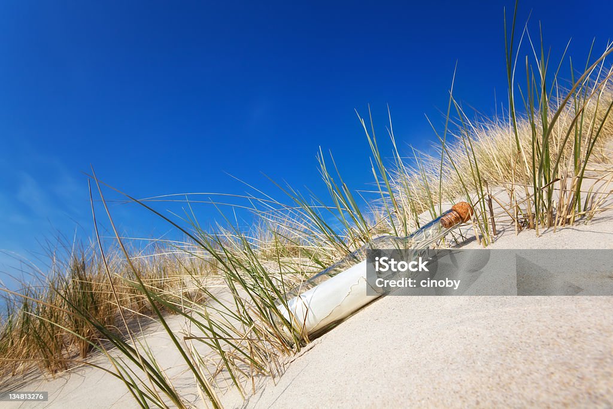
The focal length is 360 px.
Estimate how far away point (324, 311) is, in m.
0.453
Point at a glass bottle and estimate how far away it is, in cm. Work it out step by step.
Location: (352, 279)
Opposite edges: (281, 325), (470, 205)
Span in the image = sqrt((470 - 281)^2 + (325 - 205)^2) = 224 px
True span ≈ 29.0 cm
Distance = focal length * true span / span in the image = 360 * 29.0 / 224 = 46.6 cm
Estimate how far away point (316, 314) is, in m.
0.453
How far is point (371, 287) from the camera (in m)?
0.464
